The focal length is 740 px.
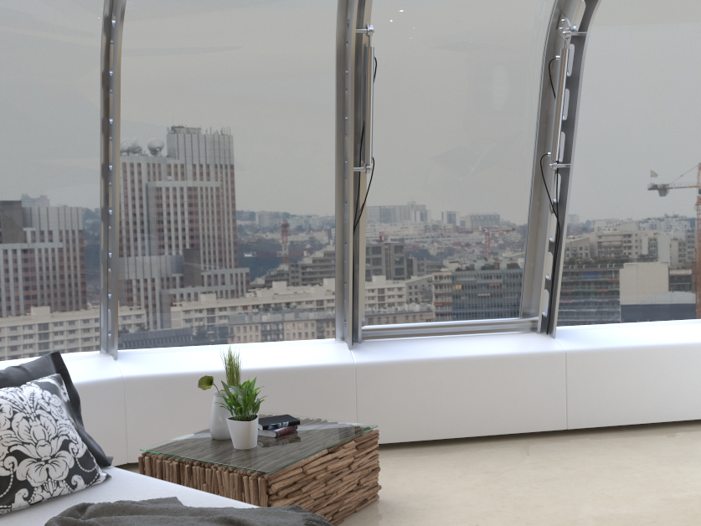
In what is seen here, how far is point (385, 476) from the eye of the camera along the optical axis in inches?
181

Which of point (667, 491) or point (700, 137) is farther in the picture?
point (700, 137)

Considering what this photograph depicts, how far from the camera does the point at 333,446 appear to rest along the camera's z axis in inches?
152

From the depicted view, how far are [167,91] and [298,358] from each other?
78.2 inches

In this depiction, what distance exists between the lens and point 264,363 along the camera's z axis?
16.7ft

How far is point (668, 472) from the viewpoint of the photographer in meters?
4.45

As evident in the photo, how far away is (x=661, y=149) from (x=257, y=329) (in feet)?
10.8

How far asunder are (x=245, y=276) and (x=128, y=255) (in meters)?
0.82

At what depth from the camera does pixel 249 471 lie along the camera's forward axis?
345 cm

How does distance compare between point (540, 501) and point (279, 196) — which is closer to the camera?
point (540, 501)

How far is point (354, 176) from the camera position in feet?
17.1

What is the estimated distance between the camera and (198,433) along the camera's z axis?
13.6ft

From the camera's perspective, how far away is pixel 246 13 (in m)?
4.77

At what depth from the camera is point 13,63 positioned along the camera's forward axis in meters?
4.45

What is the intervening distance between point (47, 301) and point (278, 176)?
176 cm

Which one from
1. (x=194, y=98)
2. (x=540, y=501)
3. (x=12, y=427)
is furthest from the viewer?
(x=194, y=98)

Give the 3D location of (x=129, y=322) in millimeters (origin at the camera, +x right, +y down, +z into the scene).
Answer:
(-1584, 424, 5340)

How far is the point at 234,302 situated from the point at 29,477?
2.59m

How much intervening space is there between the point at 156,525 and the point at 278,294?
2973mm

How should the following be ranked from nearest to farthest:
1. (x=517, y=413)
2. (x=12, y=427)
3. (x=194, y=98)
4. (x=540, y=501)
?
(x=12, y=427), (x=540, y=501), (x=194, y=98), (x=517, y=413)

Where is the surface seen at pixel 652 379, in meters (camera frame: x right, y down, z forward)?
(2.23, 0.86, 5.43)

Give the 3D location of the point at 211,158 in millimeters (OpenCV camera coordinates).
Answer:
(-944, -707, 5080)

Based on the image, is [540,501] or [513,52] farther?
[513,52]
